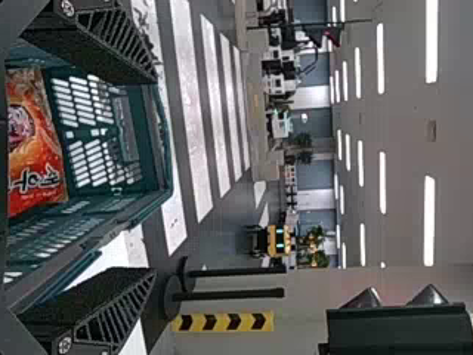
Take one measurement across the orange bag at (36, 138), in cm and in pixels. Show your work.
Real size ≈ 16.7 cm
Edge pixels: (36, 68), (37, 206)
Size in pixels = sqrt((37 - 36)^2 + (206 - 68)^2) = 138 px
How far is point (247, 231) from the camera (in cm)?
582.9
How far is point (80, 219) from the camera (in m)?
0.374
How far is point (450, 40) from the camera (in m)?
3.321
